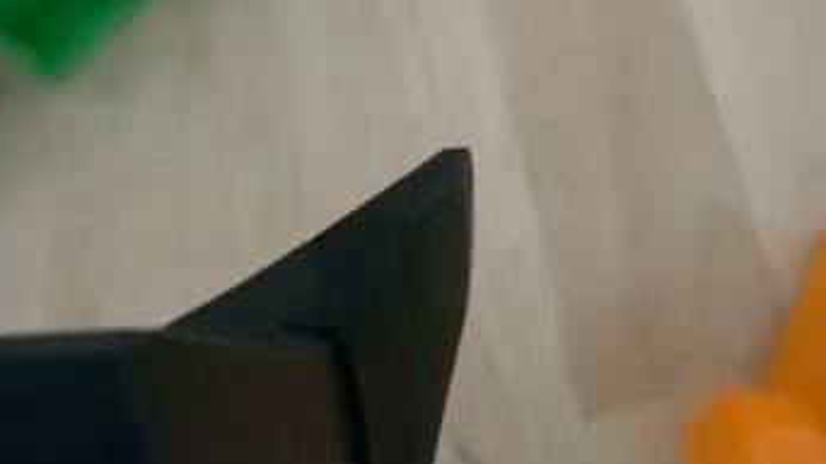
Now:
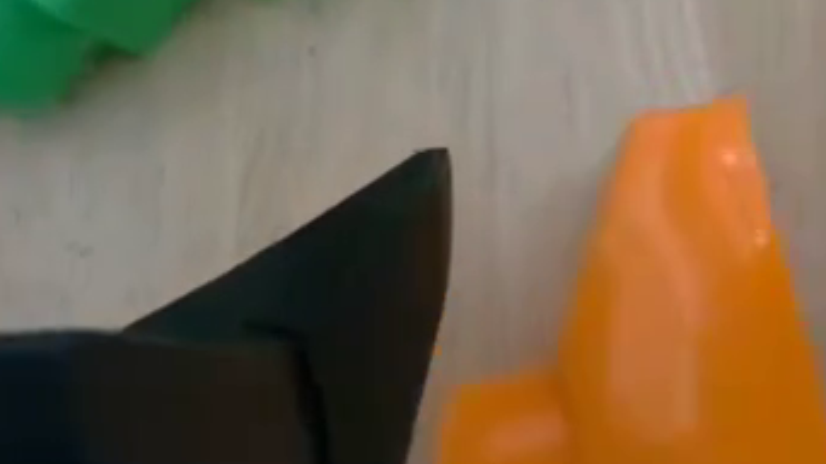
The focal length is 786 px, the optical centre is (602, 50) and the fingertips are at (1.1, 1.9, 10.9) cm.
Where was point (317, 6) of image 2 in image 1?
[109, 85]
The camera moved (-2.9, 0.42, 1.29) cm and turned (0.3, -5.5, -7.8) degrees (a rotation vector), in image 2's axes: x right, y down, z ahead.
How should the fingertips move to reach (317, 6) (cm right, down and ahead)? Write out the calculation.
Same point in image 1: (109, 85)
Lens distortion: small
Without the rotation = (109, 85) rotated by (-0.3, 5.5, 7.8) degrees = (208, 28)
Disparity in x = 208 - 317 = -109 px
Pixels from centre = 208 - 602 = -394 px
Depth = (focal length * move right - pixels from centre * move ahead) / disparity = (786 * (-2.9) - (-394) * 1.29) / (-109) = (-2279.4 - (-508.26)) / (-109) = -1771.14 / (-109) = 16.2 cm
Right of the camera = (x - centre x) * depth / focal length = (317 - 602) * 16.2 / 786 = -5.9 cm
Down from the camera = (y - centre y) * depth / focal length = (6 - 50) * 16.2 / 786 = -0.9 cm
Offset = (right, down, depth) - fingertips = (-5.9, -0.9, 16.2) - (1.1, 1.9, 10.9) = (-7.0, -2.8, 5.3) cm
Between the fingers? no
